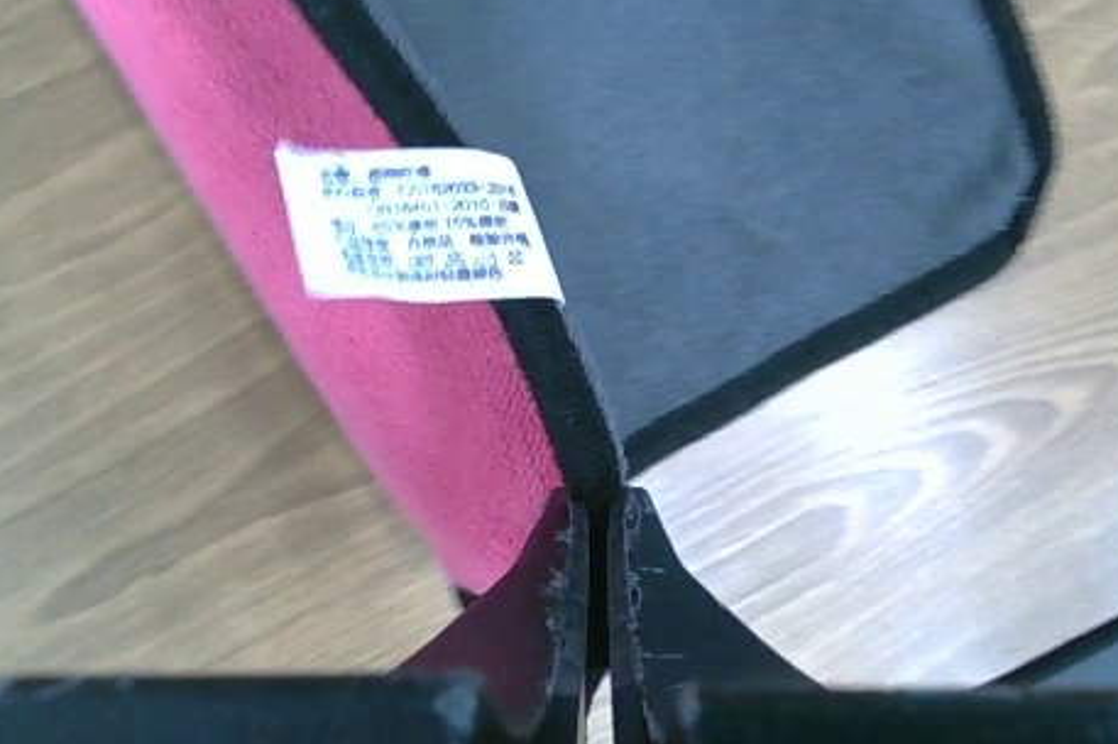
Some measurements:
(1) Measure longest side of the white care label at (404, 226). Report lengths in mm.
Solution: About 38 millimeters
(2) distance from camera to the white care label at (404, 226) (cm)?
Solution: About 14.0 centimeters
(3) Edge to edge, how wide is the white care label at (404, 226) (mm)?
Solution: About 22 millimeters
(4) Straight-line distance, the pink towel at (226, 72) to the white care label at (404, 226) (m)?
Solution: About 0.080 meters
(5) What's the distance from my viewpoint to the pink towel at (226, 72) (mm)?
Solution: About 192 millimeters
